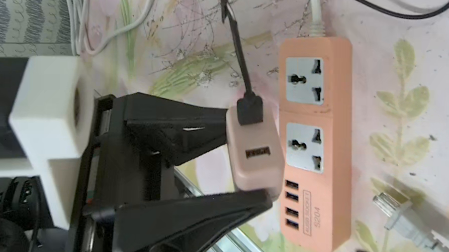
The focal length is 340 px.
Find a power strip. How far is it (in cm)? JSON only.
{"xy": [316, 149], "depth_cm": 26.1}
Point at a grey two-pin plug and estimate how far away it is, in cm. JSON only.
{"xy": [401, 220], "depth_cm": 22.7}
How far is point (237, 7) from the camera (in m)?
0.35
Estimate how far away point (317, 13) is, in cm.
27.4
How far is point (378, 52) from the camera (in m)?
0.25
